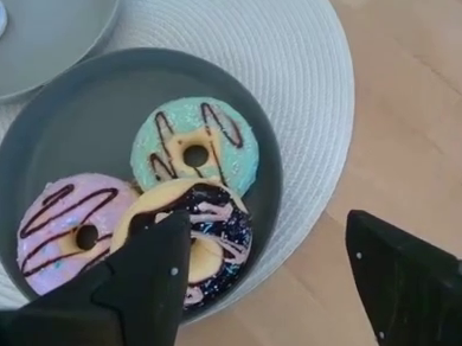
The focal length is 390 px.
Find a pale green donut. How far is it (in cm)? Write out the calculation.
Position in the image: (190, 122)
Opposite edges: (134, 141), (257, 147)
Apparent size = √((257 − 134)² + (147 − 141)²) = 123 px
Real size ≈ 8.0 cm
Distance from the camera = focal length × real size / apparent size = 390 × 8.0 / 123 = 25.4 cm
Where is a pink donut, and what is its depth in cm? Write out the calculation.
Position in the image: (82, 203)
Opposite edges: (37, 292), (96, 174)
Apparent size = √((96 − 37)² + (292 − 174)²) = 132 px
Real size ≈ 7.7 cm
Distance from the camera = focal length × real size / apparent size = 390 × 7.7 / 132 = 22.8 cm
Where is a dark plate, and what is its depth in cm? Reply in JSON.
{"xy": [71, 134], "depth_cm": 28.2}
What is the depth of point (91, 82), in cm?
28.6
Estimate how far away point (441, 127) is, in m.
0.281
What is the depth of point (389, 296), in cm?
8.4
